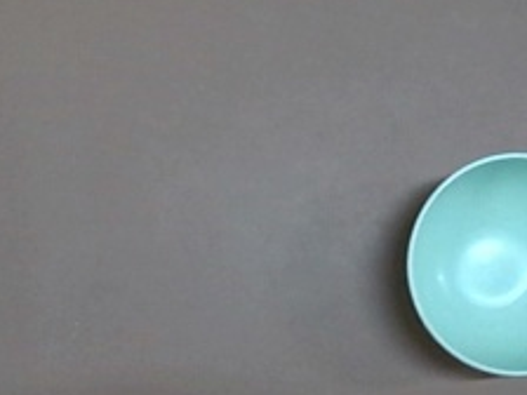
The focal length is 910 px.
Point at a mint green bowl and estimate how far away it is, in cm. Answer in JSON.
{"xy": [518, 245], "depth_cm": 58.4}
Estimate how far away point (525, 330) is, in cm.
57.6
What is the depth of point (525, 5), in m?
0.595
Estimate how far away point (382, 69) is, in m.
0.591
